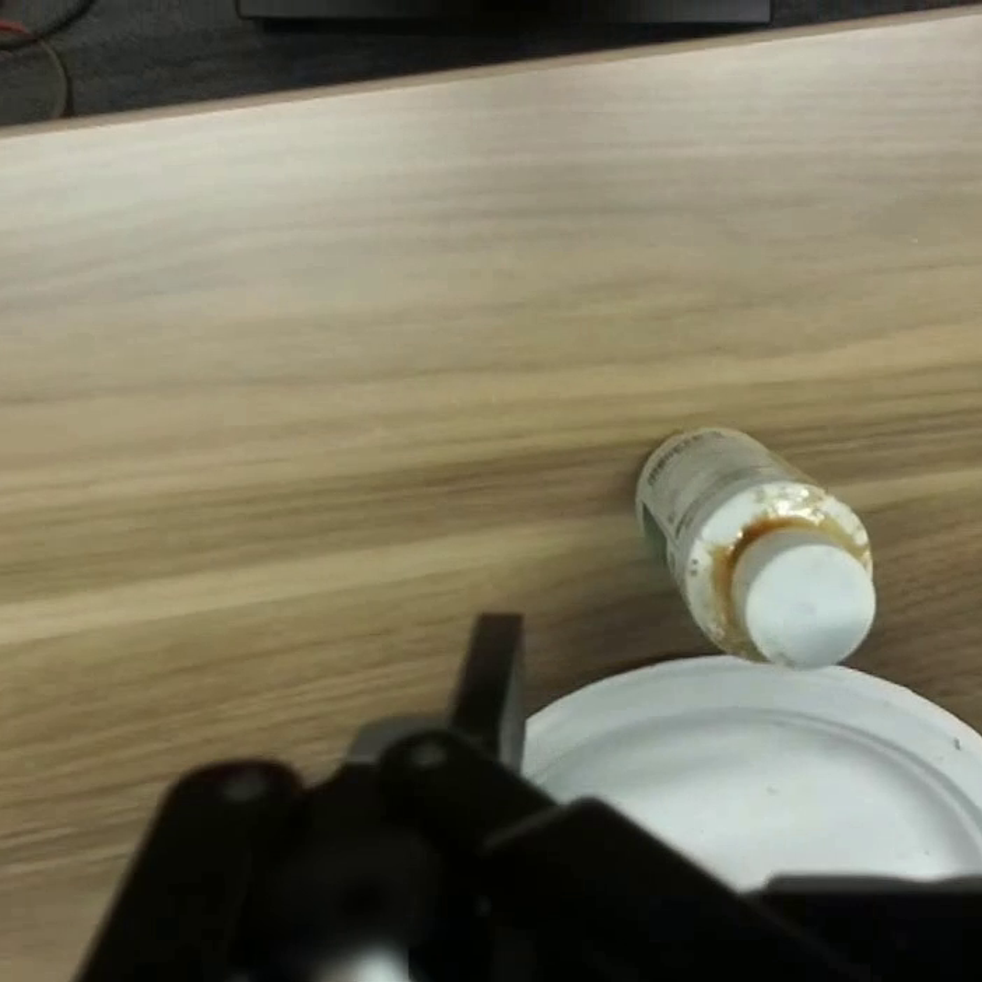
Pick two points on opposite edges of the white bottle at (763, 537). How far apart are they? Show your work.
Physical size: about 3.9 cm
Opposite edges: (699, 625), (807, 479)
Size in pixels = sqrt((807 - 699)^2 + (625 - 479)^2) = 182 px
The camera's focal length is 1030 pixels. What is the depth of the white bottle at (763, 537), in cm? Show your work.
Depth = focal length * physical size / size in pixels = 1030 * 3.9 / 182 = 22.1 cm
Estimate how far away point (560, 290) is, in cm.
27.7
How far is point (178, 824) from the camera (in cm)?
10.1
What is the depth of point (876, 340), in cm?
29.0
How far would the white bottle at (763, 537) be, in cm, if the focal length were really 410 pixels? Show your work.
Depth = focal length * physical size / size in pixels = 410 * 3.9 / 182 = 8.8 cm
